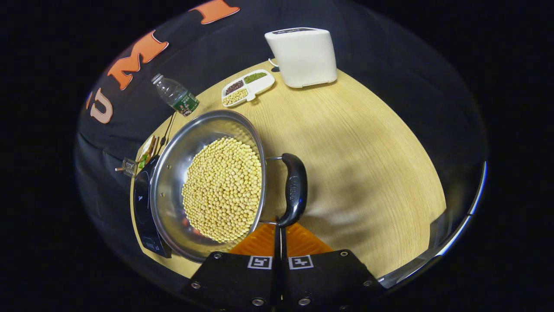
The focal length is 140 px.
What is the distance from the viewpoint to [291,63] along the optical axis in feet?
0.57

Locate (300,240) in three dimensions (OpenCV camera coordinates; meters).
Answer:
(0.020, 0.061, 0.094)

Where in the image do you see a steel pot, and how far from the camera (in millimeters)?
(172, 182), 230 millimeters

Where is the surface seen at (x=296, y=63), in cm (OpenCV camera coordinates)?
(3.7, -20.2, 17.5)

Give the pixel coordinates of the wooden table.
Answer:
[368, 164]

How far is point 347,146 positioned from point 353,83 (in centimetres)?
16.9

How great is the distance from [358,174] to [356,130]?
7.1 centimetres

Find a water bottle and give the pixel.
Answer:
(175, 95)

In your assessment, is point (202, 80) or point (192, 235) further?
point (202, 80)

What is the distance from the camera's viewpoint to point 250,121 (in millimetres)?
237

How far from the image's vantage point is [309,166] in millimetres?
169

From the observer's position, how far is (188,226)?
193 millimetres

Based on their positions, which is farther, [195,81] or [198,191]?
[195,81]

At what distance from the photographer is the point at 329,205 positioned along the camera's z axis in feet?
0.47

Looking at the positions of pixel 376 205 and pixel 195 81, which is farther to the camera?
pixel 195 81

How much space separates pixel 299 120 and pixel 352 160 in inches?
4.04

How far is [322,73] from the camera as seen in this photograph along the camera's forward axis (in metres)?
0.19

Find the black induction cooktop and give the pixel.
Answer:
(142, 207)

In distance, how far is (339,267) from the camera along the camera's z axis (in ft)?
0.17

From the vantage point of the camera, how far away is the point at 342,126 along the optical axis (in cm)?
17.4

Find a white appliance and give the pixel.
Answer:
[303,56]

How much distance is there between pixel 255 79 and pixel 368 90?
0.839ft
